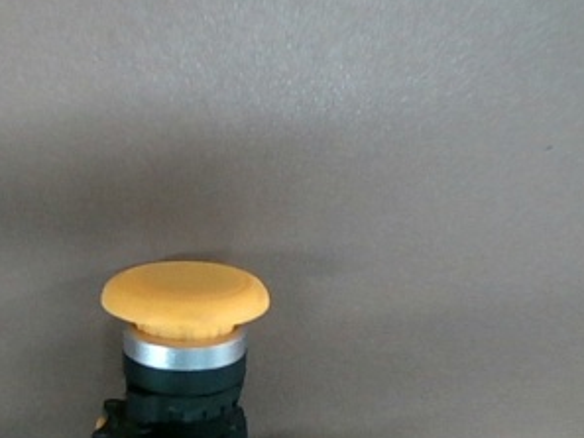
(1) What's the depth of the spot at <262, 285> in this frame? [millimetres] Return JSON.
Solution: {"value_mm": 189}
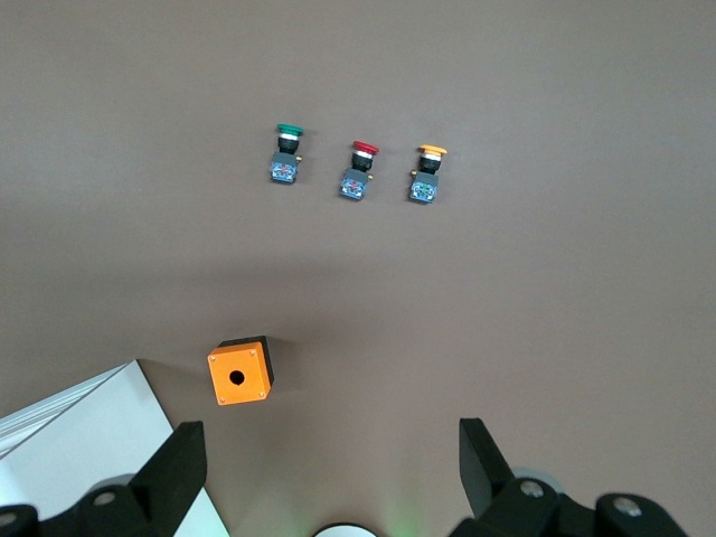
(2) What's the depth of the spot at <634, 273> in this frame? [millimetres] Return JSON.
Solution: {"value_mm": 655}
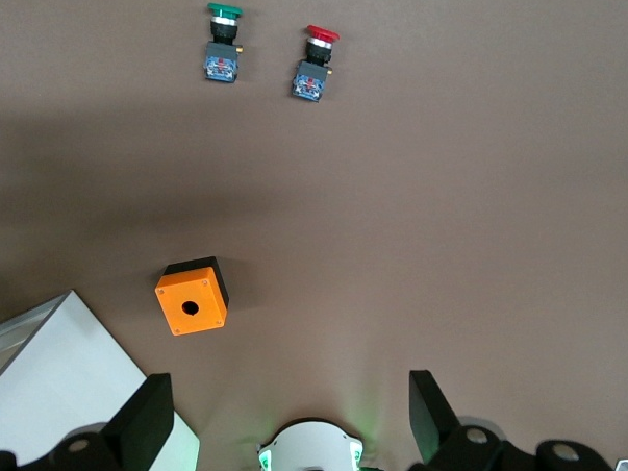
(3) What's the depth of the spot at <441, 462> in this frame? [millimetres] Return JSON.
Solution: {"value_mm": 95}
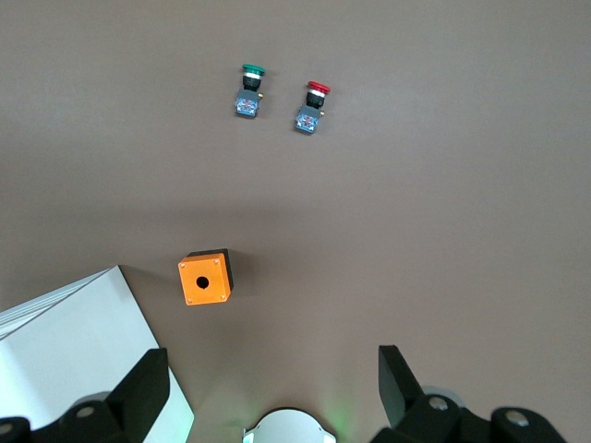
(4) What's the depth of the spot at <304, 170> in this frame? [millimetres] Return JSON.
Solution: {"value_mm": 623}
